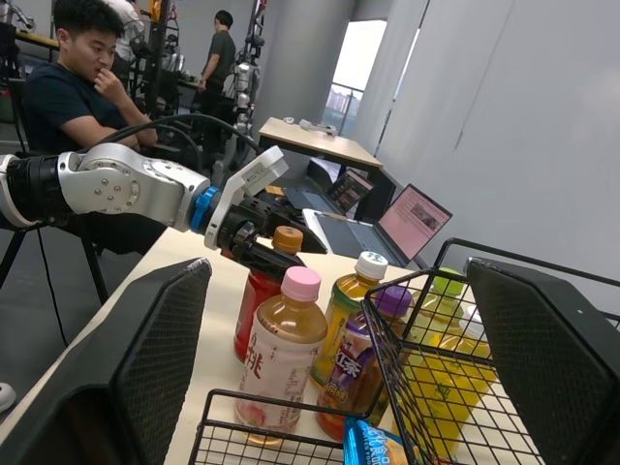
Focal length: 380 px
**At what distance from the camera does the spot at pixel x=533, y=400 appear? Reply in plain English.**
About 7.5 cm from the camera.

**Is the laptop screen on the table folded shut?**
No, the laptop is open with its screen showing.

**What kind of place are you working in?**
It looks like an indoor robotics lab or workshop.

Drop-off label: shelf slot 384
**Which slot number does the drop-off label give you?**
Slot 384

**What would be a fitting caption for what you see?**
A robot arm reaches toward bottled drinks on a table beside black wire baskets.

